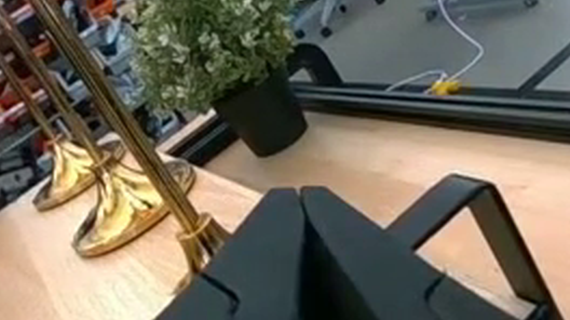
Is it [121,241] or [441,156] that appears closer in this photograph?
[121,241]

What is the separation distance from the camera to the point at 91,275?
0.955 ft

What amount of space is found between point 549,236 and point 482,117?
153 millimetres

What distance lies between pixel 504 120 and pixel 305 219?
45.8 centimetres

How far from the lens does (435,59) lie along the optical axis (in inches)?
123.13

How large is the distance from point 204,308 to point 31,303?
0.255 m

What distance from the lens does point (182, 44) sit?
629 millimetres

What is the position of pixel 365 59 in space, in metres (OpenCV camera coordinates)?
(0.403, -0.515, 3.578)

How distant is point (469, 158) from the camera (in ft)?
1.718

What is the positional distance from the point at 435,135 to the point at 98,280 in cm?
36.3

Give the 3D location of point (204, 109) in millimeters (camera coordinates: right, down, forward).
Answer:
(-78, -49, 660)

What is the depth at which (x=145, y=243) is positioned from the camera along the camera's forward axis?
29.3 centimetres

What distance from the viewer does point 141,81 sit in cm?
68.8

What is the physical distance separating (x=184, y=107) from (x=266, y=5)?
122 mm

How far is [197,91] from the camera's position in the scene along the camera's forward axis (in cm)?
64.1

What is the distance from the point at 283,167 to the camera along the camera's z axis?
0.682 meters

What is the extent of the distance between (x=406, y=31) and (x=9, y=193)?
3.236m

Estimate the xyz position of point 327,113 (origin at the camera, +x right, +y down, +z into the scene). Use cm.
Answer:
(4.3, -5.0, 74.7)

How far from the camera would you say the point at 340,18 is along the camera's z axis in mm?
4441
